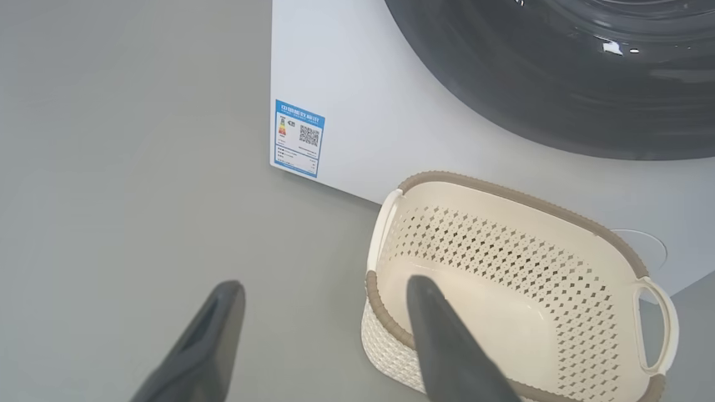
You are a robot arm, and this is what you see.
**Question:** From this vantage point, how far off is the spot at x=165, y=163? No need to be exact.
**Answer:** Around 54 cm.

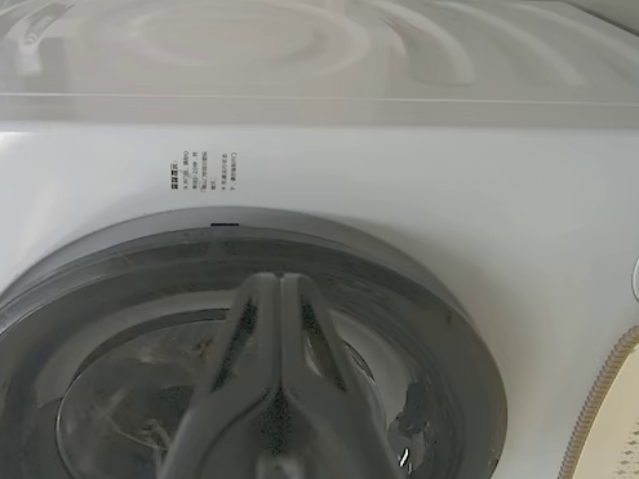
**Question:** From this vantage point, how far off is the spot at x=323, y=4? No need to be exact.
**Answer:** Around 59 cm.

